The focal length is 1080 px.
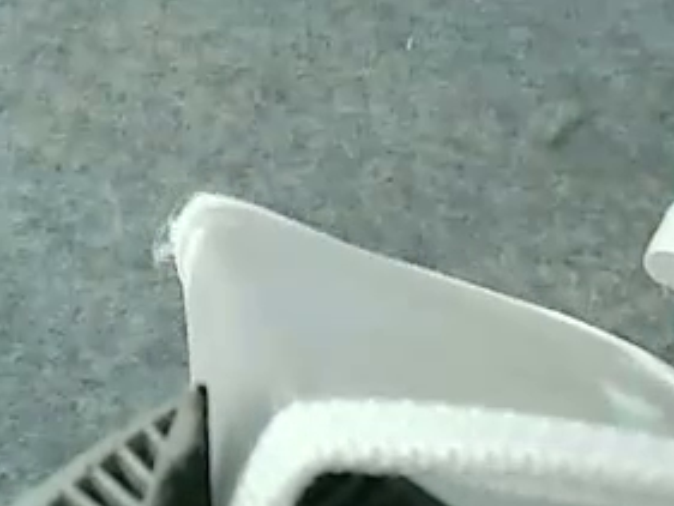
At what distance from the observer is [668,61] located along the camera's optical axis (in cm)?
33.4

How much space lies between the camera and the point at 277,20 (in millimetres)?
339

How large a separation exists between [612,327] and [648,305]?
13 millimetres

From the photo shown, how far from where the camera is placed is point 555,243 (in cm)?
30.5

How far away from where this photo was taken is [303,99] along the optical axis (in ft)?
1.067

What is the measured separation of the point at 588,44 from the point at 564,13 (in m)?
0.014

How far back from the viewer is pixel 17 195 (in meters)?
0.307

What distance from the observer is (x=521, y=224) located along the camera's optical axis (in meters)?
0.308

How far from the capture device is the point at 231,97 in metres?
0.325

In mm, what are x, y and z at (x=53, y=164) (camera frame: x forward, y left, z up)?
(312, 82, 26)

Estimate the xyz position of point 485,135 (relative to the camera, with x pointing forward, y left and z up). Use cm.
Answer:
(32.1, -4.4, 3.5)

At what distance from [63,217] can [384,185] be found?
3.61 inches

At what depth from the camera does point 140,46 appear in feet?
1.091

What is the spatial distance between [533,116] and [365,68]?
53mm

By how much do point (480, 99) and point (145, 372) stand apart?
129 mm

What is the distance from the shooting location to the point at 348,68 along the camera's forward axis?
0.331m

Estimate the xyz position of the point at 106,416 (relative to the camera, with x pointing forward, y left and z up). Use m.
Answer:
(0.278, 0.059, -0.042)

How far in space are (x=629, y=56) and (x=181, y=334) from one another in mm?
162
